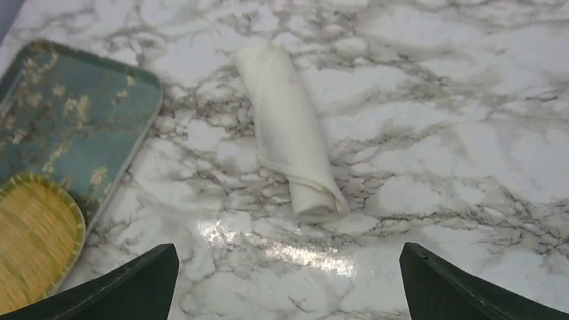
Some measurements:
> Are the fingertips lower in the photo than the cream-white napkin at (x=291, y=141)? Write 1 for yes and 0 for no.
1
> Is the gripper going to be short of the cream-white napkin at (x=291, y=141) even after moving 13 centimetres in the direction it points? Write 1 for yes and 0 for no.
1
